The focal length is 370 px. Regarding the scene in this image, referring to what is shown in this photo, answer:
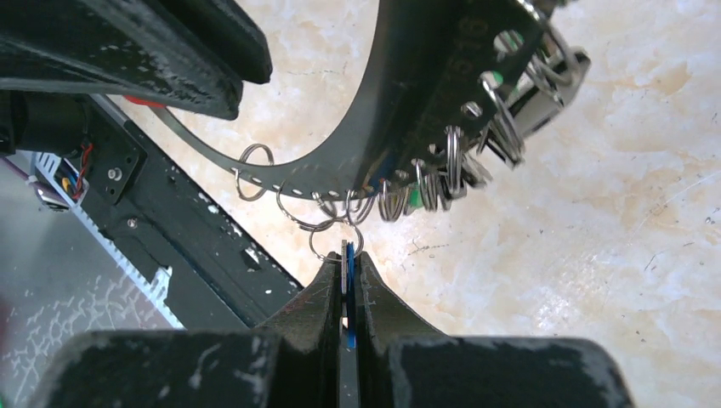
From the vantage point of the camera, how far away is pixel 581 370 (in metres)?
0.031

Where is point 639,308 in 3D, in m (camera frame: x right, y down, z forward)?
(0.180, 0.065, 0.234)

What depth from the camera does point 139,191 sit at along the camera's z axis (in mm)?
379

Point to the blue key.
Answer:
[350,294]

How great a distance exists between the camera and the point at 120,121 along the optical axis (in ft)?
1.270

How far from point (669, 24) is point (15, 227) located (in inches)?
26.44

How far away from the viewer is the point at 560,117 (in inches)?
9.67

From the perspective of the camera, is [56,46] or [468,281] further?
[468,281]

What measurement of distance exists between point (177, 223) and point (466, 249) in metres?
0.275

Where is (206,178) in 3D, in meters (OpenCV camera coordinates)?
(-0.149, -0.027, 0.353)

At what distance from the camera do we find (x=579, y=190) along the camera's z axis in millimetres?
244

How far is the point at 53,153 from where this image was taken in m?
0.383

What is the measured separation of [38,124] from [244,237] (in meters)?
0.228

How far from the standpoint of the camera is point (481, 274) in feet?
0.878

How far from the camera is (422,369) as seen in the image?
0.031 meters

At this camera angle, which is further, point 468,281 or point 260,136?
point 260,136

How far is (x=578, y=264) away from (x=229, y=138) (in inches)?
11.92

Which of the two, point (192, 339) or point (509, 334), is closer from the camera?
point (192, 339)

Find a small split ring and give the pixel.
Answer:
(333, 246)
